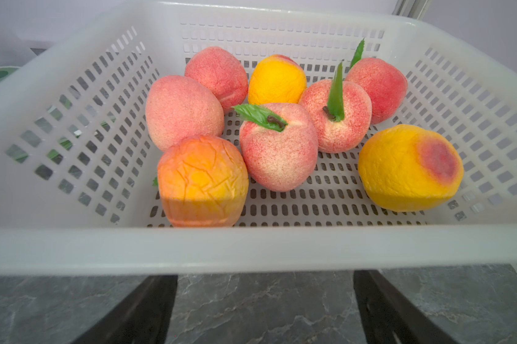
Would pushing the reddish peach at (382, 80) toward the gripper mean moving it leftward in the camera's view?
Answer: Yes.
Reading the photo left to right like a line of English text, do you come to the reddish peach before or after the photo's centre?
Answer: After.
